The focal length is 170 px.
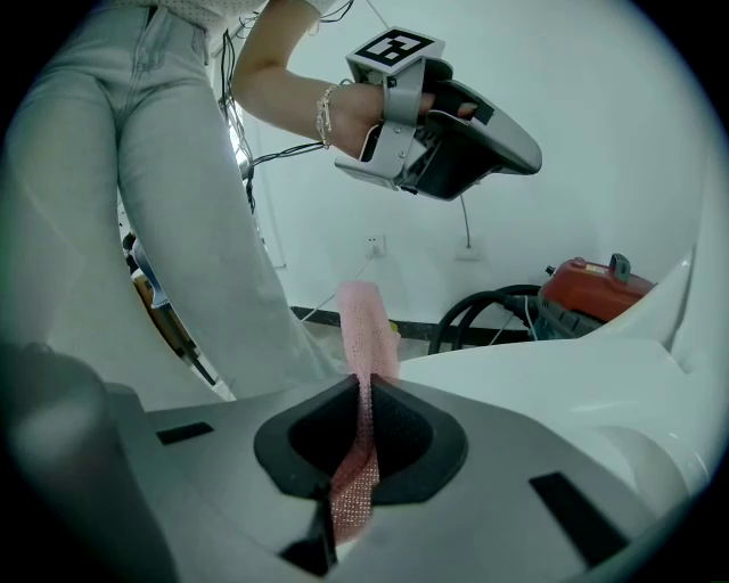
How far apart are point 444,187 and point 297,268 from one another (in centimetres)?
81.6

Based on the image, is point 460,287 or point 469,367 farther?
point 460,287

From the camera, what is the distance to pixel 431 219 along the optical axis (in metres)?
0.54

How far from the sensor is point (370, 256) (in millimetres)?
682

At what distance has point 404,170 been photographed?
0.13 meters

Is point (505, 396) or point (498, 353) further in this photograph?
point (498, 353)

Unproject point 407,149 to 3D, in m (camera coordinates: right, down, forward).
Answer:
(0.035, -0.118, 0.118)

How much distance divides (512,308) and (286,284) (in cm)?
102.6

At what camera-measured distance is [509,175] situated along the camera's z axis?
0.39 m

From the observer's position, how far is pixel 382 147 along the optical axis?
4.75 inches

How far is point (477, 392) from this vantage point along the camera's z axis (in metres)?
0.10

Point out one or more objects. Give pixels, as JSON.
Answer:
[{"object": "cloth", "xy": [367, 325]}]

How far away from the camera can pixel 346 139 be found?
0.437 ft

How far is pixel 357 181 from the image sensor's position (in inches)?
22.94

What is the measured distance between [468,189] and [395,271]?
0.39 metres

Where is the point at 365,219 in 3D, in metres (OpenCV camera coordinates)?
(0.001, -0.276, 0.631)

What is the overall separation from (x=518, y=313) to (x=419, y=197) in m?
0.48
